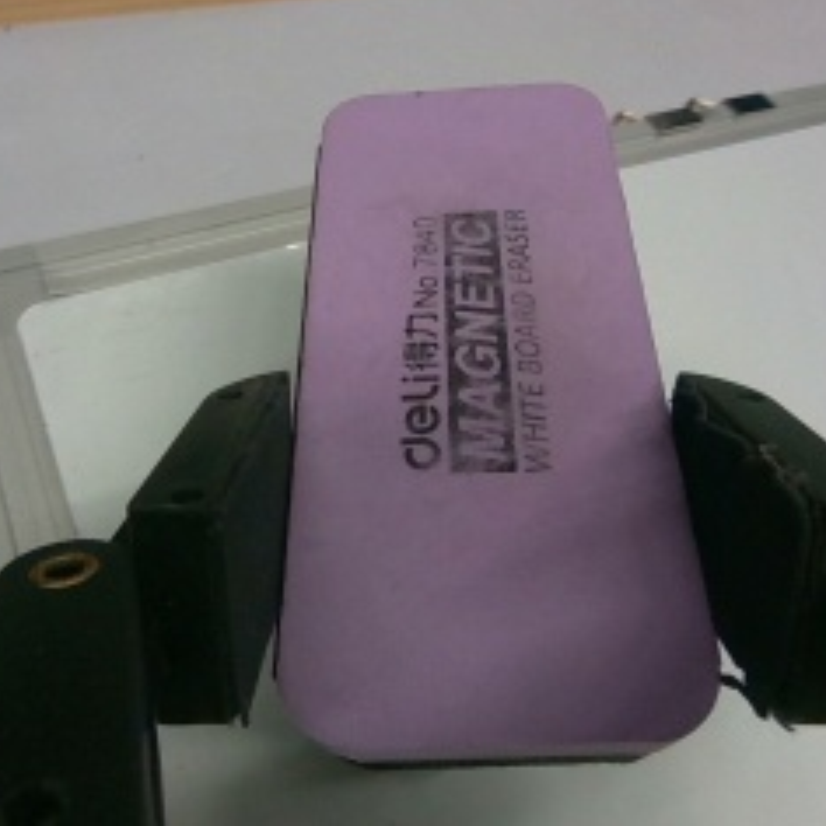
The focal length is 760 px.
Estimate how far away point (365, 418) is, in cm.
9.9
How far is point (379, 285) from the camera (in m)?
0.11
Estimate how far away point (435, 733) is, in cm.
8.1
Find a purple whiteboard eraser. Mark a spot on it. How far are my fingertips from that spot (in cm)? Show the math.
Where the fingertips would meet: at (474, 457), depth ≈ 11.4 cm
Purple whiteboard eraser: at (498, 628), depth ≈ 8.6 cm
Forward = object depth − fingertip depth = 8.6 − 11.4 = -2.8 cm
Right of the fingertips ≈ 0.0 cm
Down from the fingertips ≈ 1.8 cm
Straight-line distance = √(forward² + right² + down²) = √((-2.8)² + 0.0² + 1.8²) = 3.3 cm
